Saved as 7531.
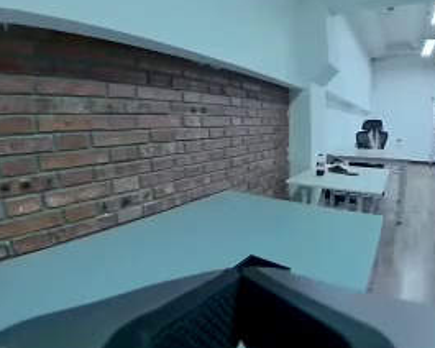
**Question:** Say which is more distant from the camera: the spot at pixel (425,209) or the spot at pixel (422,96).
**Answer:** spot at pixel (422,96)

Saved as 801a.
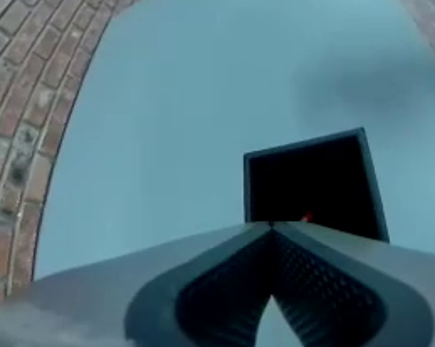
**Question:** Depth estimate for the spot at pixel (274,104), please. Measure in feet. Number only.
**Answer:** 1.0

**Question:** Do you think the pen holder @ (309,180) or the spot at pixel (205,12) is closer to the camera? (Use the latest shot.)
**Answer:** pen holder @ (309,180)

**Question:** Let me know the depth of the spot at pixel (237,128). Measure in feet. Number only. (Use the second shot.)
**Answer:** 1.1

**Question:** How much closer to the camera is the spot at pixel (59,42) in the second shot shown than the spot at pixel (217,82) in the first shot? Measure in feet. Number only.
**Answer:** 1.9

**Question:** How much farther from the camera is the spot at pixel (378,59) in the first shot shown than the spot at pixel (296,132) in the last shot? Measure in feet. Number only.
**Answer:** 13.7

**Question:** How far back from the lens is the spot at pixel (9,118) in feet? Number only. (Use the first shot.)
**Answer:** 1.8

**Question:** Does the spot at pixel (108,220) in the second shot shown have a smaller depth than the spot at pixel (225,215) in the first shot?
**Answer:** yes

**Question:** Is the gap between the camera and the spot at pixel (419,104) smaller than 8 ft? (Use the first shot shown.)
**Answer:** no

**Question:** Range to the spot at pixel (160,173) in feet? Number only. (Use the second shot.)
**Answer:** 1.3

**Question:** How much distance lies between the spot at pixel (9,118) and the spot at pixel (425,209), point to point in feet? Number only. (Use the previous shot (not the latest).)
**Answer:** 12.2

